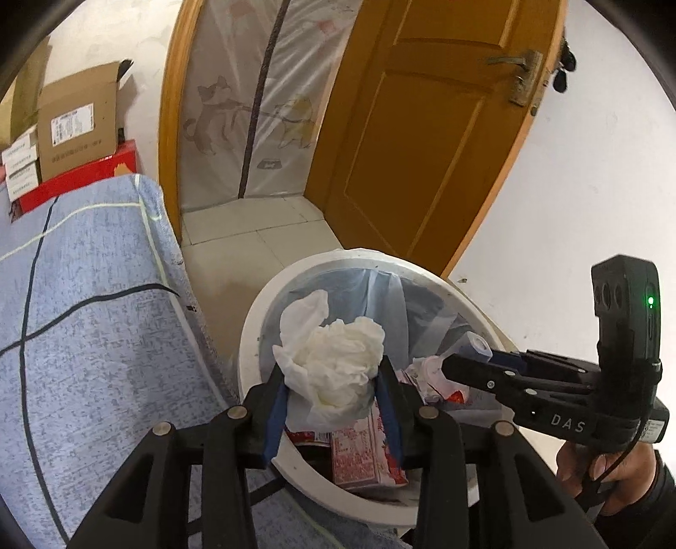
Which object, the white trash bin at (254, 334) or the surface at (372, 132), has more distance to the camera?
surface at (372, 132)

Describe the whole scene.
A black gripper holds a crumpled white tissue over a lined trash bin that already has some rubbish in it. A table covered with a blue cloth is on the left, with boxes behind it. In the background, a brown door opens onto a tiled floor, and a hand holds another gripper device on the right.

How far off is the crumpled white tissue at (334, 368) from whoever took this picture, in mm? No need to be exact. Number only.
96

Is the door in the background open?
Yes, the door is standing open.

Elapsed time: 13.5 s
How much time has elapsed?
13.5 seconds have elapsed.

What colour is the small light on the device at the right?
The small light is green.

